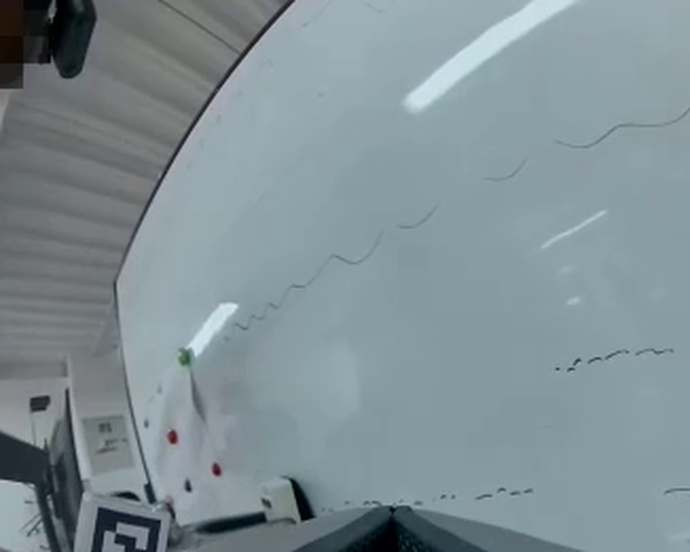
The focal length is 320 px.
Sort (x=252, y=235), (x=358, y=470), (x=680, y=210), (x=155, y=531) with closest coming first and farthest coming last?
(x=680, y=210) < (x=155, y=531) < (x=358, y=470) < (x=252, y=235)

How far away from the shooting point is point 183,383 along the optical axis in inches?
20.08

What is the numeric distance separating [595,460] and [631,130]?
0.23m

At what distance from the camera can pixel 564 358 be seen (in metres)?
0.17

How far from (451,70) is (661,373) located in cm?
29.3

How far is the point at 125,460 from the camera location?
2.75 meters

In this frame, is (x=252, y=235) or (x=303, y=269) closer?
(x=303, y=269)

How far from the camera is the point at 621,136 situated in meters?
0.17

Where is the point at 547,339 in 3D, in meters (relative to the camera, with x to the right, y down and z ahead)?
(0.133, 0.038, 0.183)

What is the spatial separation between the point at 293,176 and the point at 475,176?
21.7cm

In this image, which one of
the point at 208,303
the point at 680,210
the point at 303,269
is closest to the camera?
the point at 680,210

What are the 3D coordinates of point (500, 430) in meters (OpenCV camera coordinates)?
(0.109, 0.107, 0.190)

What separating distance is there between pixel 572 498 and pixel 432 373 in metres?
0.14

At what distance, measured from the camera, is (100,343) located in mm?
3265

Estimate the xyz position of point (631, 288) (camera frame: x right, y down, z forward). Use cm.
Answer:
(17.6, -0.1, 15.4)

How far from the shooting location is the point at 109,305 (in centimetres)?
286.1

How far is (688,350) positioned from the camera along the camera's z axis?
123 mm

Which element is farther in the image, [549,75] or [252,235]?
[252,235]

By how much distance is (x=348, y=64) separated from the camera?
14.03 inches

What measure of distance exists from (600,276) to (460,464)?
0.17 m

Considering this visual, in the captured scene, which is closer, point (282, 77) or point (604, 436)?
point (604, 436)

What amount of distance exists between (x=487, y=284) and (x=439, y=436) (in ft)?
0.41

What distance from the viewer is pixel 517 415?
0.607 feet
